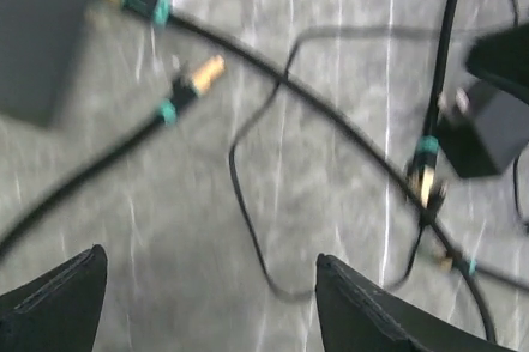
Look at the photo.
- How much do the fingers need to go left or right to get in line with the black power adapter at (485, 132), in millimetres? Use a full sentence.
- Lining my fingers up with the black power adapter at (485, 132) takes a sideways move of 161 millimetres to the right.
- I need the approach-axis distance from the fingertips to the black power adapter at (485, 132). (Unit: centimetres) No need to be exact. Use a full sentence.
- Moving straight along its axis, the tool tip reaches the level of the black power adapter at (485, 132) after 14 centimetres.
